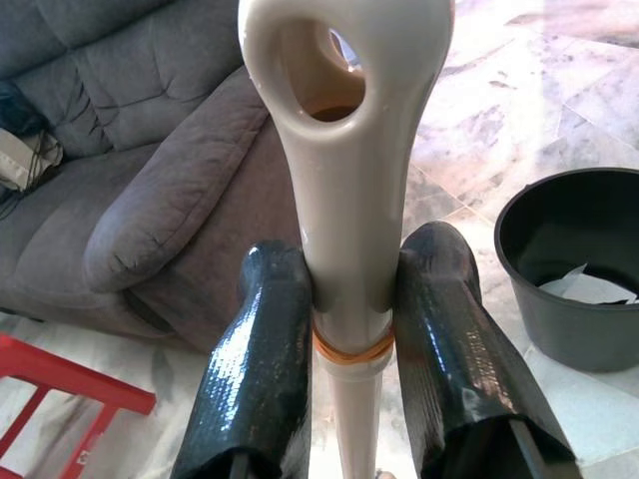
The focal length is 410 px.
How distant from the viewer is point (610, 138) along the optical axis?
1058 millimetres

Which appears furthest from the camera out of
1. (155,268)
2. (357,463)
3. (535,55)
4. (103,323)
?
(535,55)

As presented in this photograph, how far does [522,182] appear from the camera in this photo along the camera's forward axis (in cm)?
108.5

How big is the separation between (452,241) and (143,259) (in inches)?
25.80

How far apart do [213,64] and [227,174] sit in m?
0.364

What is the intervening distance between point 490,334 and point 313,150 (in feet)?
0.133

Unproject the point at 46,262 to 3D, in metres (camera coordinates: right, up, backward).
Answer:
(-0.639, -0.057, -0.939)

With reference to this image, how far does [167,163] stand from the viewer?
785 millimetres

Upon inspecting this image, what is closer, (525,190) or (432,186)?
(525,190)

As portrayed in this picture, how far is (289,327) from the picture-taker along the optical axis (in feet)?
0.213

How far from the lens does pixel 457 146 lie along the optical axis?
50.75 inches

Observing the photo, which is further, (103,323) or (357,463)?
(103,323)

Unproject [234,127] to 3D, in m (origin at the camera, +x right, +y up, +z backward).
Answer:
(-0.178, 0.225, -0.823)

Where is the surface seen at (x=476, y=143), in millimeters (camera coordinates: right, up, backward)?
(482, 296, -1262)

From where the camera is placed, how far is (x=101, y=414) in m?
0.947

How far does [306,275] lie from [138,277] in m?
0.678

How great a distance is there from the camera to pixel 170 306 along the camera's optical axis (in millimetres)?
782

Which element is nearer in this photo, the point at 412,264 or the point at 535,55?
the point at 412,264

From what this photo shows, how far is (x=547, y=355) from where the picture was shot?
78.9 cm

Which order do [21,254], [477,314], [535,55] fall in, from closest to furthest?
[477,314]
[21,254]
[535,55]

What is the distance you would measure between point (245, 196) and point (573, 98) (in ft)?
3.441

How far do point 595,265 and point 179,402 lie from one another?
0.986m

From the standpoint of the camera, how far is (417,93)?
0.198 ft
